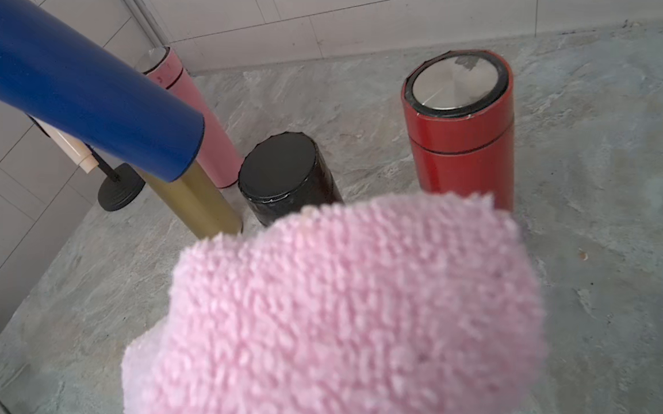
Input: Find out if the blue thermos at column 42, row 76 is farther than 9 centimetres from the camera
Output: Yes
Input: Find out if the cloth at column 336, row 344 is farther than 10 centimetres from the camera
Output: No
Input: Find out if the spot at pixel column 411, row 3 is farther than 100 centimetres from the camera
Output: No
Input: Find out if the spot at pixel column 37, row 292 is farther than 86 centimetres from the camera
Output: No
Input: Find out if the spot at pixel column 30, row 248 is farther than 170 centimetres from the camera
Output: No
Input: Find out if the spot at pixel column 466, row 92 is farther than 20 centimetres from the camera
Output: Yes
